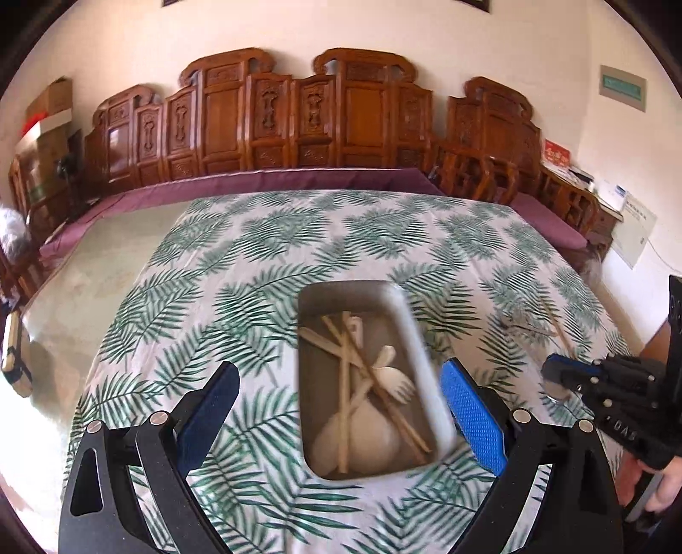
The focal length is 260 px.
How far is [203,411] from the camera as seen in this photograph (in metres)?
0.078

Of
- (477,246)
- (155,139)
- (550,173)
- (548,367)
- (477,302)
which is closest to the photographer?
(548,367)

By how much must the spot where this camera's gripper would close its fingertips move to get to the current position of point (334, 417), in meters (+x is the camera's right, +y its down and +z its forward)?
(-0.005, 0.080, 0.086)

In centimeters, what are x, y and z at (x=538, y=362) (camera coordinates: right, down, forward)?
(27.8, 10.2, 28.1)

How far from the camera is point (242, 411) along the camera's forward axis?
9.10 inches

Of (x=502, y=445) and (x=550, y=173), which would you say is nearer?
(x=502, y=445)

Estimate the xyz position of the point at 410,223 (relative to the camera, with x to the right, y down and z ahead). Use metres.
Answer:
(0.150, -0.142, 0.536)

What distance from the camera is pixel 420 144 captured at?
3.753 ft

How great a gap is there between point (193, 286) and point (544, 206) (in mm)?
1636

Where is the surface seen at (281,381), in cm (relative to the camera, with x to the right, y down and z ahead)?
(-6.2, 9.7, 26.1)

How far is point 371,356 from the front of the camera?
0.285m

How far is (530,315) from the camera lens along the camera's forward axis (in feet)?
1.142

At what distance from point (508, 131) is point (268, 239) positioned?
1527 mm

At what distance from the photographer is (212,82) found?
88.5 cm

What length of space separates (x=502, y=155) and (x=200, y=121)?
5.450 feet

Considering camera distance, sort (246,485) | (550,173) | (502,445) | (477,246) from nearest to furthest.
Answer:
(502,445) < (246,485) < (477,246) < (550,173)

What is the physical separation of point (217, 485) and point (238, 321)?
0.204 meters

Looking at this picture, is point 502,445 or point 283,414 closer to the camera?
point 502,445

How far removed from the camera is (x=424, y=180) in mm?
1086

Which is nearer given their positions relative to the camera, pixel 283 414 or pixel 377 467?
pixel 377 467

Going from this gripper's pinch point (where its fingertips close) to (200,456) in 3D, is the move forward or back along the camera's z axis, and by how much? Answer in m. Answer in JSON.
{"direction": "back", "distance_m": 0.062}

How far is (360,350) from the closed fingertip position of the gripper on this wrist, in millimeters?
158

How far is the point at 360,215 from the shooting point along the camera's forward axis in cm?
54.5

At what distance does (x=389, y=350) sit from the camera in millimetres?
279

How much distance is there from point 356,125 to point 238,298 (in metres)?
1.119

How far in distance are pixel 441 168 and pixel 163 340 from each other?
1.183m

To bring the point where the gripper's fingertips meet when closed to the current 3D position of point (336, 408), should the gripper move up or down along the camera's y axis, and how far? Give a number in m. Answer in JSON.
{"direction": "down", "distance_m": 0.082}
